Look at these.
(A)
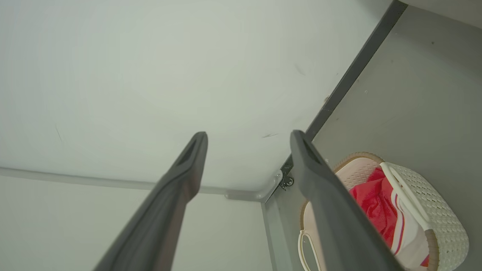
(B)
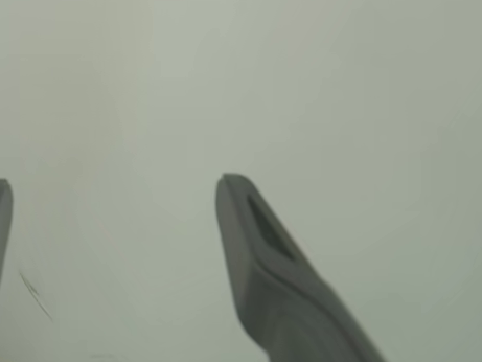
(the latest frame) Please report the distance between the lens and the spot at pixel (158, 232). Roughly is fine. Approximately 421 mm.
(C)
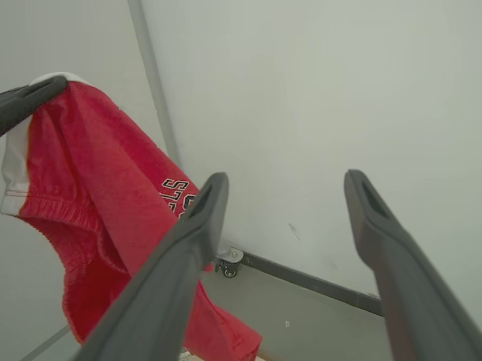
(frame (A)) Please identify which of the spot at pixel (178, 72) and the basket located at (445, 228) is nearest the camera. The basket located at (445, 228).
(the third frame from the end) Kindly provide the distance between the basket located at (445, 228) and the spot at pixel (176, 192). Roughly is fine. Approximately 401 mm.
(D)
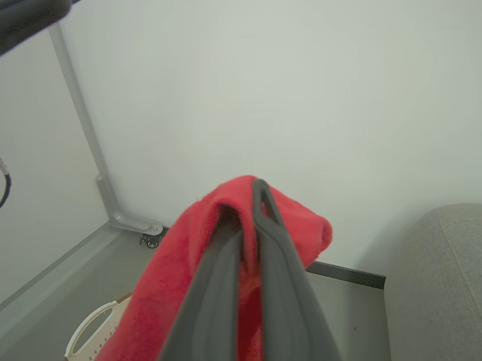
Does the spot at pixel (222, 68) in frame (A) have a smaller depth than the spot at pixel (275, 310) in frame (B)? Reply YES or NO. NO.
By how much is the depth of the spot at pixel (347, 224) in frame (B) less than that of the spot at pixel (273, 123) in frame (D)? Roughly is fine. 164 mm.
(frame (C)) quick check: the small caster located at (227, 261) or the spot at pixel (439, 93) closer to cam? The spot at pixel (439, 93).
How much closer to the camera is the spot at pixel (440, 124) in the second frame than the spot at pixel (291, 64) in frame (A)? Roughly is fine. 237 mm.
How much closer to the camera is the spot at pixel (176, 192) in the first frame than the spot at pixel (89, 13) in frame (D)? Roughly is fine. 489 mm.
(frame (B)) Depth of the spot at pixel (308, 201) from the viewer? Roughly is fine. Approximately 373 mm.
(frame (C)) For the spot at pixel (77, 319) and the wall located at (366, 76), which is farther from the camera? The wall located at (366, 76).
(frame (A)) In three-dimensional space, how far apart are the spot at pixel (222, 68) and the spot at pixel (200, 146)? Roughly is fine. Approximately 489 mm.
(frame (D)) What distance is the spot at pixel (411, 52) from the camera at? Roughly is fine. Approximately 388 mm.
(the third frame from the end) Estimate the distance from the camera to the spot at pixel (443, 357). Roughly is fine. Approximately 397 mm.
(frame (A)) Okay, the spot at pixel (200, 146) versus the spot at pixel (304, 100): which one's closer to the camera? The spot at pixel (200, 146).
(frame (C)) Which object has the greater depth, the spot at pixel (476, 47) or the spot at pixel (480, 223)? The spot at pixel (480, 223).
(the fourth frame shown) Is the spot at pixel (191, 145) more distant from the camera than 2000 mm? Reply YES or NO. NO.
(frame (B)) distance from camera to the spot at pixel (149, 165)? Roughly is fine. Approximately 397 mm.
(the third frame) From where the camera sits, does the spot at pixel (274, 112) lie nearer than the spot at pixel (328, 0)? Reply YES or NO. NO.
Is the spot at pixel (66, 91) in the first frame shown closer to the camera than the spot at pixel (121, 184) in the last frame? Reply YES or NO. YES.
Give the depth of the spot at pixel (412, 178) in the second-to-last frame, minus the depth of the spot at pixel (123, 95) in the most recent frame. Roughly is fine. -177 mm.
